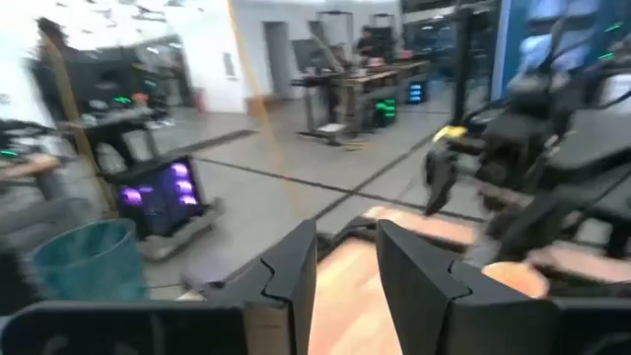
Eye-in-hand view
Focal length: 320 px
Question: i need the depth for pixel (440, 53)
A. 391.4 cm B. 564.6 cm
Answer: B

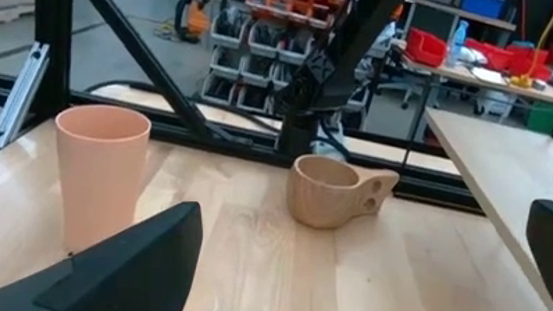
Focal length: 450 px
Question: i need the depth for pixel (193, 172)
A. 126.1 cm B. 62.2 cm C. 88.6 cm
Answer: B

